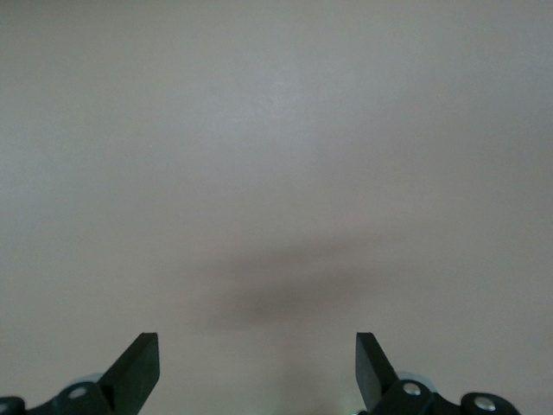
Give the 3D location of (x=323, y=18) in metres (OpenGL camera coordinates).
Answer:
(0.071, 0.310, -0.535)

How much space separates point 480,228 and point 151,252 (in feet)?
1.903

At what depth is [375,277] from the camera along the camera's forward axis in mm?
594

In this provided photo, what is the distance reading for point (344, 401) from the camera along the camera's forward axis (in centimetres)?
63.0

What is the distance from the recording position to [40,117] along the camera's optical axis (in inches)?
22.39

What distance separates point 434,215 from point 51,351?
2.454 ft

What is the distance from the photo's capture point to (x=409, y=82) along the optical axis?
54.6cm

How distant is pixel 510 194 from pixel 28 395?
0.963 metres

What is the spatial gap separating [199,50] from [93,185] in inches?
11.59

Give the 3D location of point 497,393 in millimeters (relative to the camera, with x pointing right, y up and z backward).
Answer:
(406, -340, -619)

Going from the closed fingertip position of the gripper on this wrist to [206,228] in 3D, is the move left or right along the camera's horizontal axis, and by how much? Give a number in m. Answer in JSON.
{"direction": "left", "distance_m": 0.118}

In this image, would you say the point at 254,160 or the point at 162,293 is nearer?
the point at 254,160

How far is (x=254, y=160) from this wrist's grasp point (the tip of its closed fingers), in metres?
0.434

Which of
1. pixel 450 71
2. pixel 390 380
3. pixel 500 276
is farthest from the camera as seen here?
pixel 500 276

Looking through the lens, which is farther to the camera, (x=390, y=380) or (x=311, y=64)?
(x=311, y=64)

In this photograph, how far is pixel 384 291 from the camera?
0.597m

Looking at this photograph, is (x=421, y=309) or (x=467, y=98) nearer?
(x=467, y=98)

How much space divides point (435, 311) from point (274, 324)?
291mm

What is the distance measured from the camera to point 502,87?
0.543m

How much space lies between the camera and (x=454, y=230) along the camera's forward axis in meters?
0.578

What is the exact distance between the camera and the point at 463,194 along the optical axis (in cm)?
56.9

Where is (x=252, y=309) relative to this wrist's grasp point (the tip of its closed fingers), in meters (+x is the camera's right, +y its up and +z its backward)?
(-0.038, -0.115, -0.444)

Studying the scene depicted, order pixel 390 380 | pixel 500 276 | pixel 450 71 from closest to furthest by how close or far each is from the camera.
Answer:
pixel 390 380
pixel 450 71
pixel 500 276

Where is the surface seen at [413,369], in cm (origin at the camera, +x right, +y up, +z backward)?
(24.9, -29.4, -61.7)

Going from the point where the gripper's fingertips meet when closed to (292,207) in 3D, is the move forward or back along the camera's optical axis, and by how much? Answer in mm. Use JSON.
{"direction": "forward", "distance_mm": 416}

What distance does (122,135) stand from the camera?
0.570 meters

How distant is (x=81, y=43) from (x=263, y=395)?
0.699 metres
